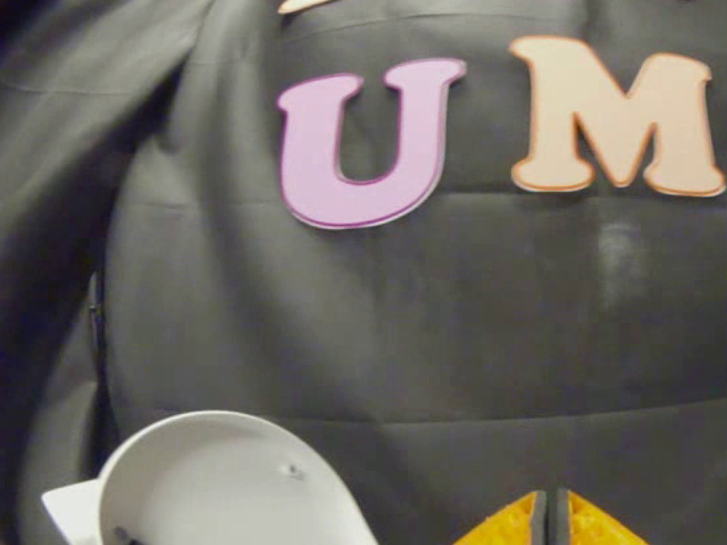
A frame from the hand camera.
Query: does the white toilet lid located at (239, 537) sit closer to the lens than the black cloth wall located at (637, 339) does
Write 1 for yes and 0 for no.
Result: 1
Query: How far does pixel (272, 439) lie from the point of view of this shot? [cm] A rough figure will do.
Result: 41 cm
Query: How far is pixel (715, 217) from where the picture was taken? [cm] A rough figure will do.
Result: 49 cm
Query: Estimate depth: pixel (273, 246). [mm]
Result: 685 mm
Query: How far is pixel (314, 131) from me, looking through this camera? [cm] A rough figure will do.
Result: 68 cm
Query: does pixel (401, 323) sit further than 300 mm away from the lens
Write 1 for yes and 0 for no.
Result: 1
